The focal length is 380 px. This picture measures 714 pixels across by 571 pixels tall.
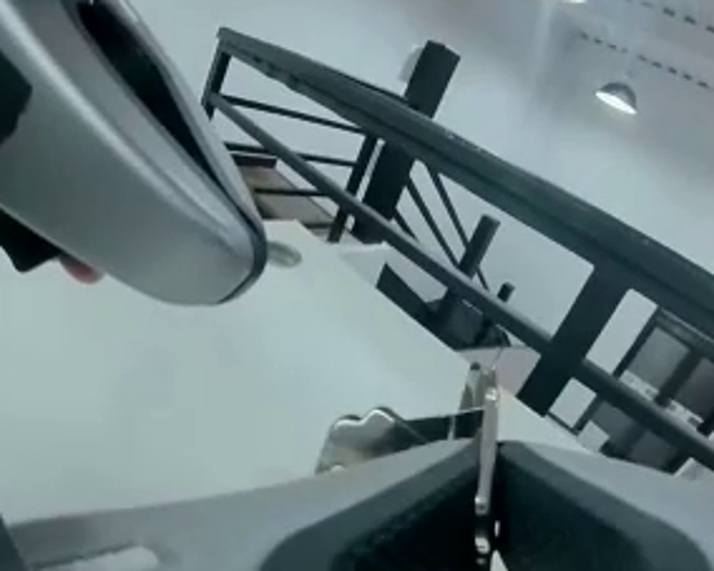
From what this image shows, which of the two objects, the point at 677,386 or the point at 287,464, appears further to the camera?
the point at 677,386

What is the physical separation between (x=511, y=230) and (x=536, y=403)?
16.182 ft

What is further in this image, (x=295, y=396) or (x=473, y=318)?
(x=473, y=318)

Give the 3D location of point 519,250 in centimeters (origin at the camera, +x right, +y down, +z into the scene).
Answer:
(224.2, -48.3, 500.1)

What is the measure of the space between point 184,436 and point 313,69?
0.79 metres

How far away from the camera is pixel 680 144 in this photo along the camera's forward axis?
11.947 ft

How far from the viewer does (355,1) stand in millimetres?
2537

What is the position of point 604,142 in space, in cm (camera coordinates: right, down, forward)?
(341.5, -207.4, 438.4)

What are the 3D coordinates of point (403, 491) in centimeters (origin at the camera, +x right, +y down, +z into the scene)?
(0.8, 4.5, 7.9)

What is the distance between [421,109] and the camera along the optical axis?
1.95m

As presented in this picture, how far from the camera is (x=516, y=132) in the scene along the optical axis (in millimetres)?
4724

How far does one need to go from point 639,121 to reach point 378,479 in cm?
590.1

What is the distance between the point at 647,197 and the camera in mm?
4123

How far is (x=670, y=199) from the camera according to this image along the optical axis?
3905mm

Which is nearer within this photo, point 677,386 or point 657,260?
point 657,260

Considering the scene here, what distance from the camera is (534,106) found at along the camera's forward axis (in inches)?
179.60

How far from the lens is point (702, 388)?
4317mm

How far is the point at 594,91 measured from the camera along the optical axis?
432.8 cm

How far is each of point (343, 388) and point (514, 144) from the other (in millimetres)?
5417

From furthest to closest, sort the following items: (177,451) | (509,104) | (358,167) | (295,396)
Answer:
(509,104)
(358,167)
(295,396)
(177,451)

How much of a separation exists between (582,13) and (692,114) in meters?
2.25

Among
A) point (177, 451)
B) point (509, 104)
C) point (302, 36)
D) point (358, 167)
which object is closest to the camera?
point (177, 451)

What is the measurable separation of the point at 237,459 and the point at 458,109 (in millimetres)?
4285
